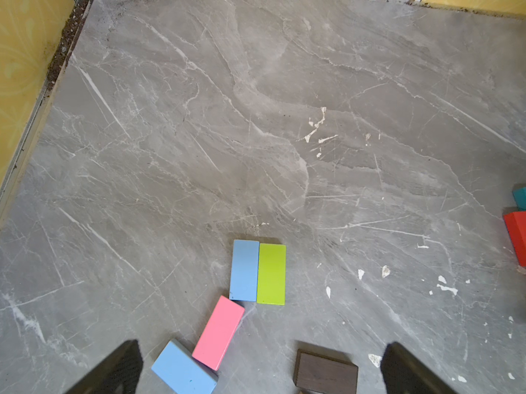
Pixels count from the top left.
Suppose the image is mirrored across its horizontal midline. Is the light blue block located at column 184, row 373 then left or right of centre? Return JSON.
Answer:
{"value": "left"}
Rejecting the object shown lower in the frame, which of the dark brown block located at column 322, row 375 or the green block located at column 273, row 253 would be chosen? Return JSON.
Answer:
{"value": "the green block"}
If the aim is to nudge the dark brown block located at column 322, row 375 so it ends up nearer the pink block located at column 226, row 316, should the gripper contact the dark brown block located at column 322, row 375 on its left or right side from the camera's perspective? Return JSON.
Answer:
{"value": "right"}
For the light blue block located at column 184, row 373 to have a smaller x coordinate than the dark brown block located at column 322, row 375, which way must the x-axis increase across the image: left or right? Return JSON.
Answer:
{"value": "right"}
With scissors working down from the picture's top, which of the green block located at column 273, row 253 or the dark brown block located at column 322, row 375 do they reach first? Return JSON.
Answer:
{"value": "the green block"}
